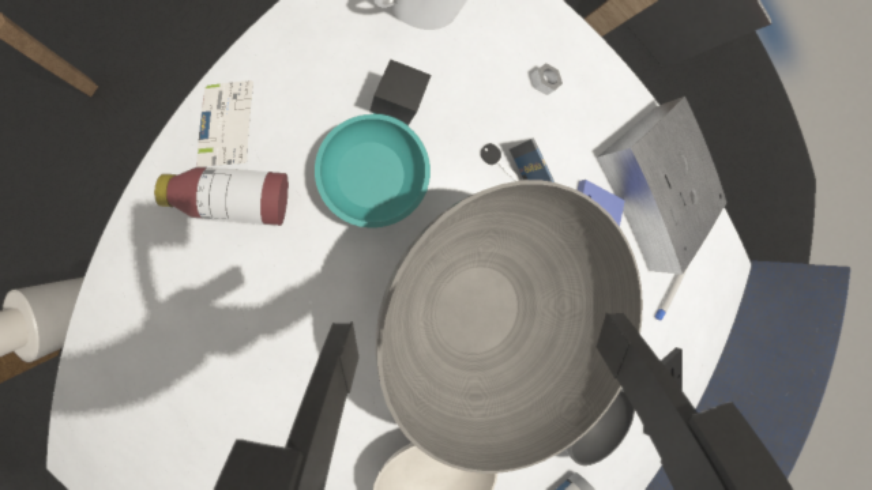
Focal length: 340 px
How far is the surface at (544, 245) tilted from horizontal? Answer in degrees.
51°
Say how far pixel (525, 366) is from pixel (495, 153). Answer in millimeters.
225 mm
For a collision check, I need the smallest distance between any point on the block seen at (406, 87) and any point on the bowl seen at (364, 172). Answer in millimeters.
9 mm
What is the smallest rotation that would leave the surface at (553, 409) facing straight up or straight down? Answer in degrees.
70°
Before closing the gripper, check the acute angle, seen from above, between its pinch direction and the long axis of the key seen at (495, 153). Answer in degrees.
41°
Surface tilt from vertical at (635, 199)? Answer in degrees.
0°
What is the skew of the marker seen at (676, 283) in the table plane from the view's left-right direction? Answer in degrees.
49°
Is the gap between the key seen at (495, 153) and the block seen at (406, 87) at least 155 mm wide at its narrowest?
No
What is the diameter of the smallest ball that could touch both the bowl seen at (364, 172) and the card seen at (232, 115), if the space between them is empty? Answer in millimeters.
73 mm
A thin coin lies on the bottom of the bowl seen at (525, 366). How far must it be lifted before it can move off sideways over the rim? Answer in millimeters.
113 mm
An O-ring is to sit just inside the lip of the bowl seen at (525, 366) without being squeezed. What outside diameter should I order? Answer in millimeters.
224 mm
